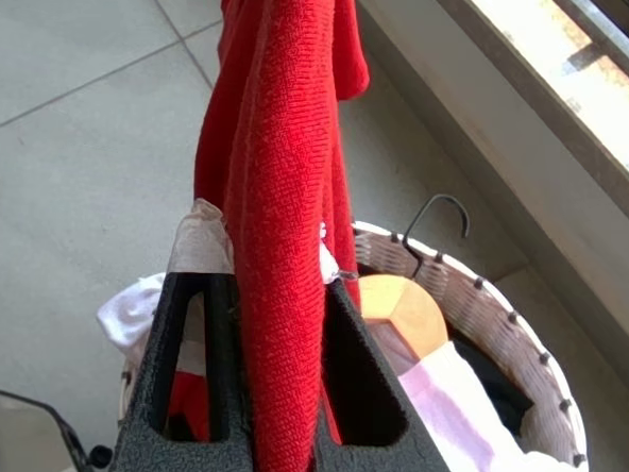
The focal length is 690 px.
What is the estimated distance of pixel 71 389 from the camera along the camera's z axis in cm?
89.0

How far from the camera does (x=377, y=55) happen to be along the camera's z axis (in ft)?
3.631

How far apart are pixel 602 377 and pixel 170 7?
34.42 inches

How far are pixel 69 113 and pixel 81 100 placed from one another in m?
0.030

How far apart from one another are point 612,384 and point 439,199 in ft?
1.037

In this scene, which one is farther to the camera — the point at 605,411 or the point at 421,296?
the point at 605,411

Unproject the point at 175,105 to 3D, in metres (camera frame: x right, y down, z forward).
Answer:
(-0.226, -0.211, 1.098)

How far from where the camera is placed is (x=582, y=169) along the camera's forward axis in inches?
31.06

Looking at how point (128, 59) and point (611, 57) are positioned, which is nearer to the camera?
point (611, 57)

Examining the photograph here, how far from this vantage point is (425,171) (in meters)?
1.034

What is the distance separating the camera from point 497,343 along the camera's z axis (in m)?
0.603

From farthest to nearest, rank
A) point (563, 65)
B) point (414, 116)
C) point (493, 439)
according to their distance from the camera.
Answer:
point (414, 116) → point (563, 65) → point (493, 439)

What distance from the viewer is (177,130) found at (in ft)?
3.532

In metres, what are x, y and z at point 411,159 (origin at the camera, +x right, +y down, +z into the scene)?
(0.134, -0.110, 1.044)

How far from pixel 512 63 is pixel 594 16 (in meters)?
0.090

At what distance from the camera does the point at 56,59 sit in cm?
114.1

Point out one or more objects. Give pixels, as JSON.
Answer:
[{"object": "wooden hanger", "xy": [404, 308]}, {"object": "garment", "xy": [282, 117]}, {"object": "basket", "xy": [526, 341]}]

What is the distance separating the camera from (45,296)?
0.950m
